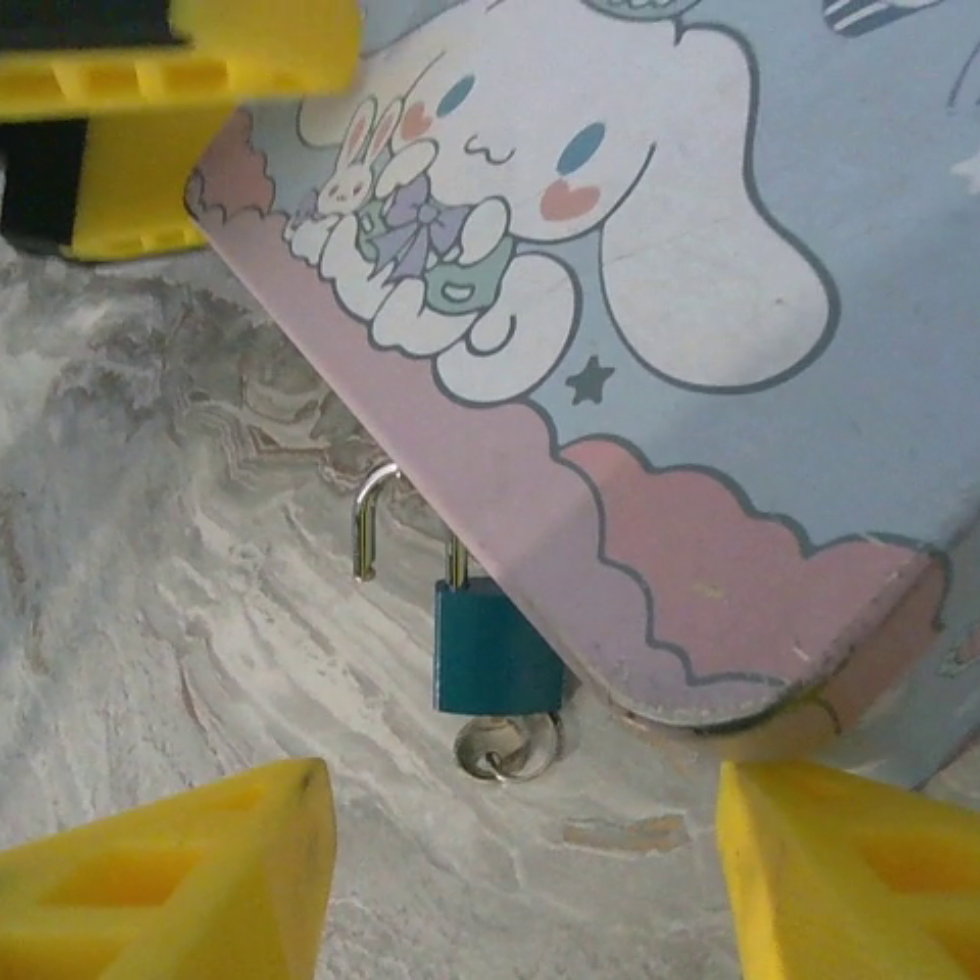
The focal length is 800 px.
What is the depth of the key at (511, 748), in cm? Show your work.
True size ≈ 2.1 cm
Endpoints: (456, 753), (562, 745)
Size in the image = √((562 - 456)² + (753 - 745)²) = 106 px
Distance = focal length × true size / size in the image = 800 × 2.1 / 106 = 15.8 cm
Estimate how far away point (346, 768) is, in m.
0.181
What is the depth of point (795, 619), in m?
0.067
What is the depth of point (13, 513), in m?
0.336
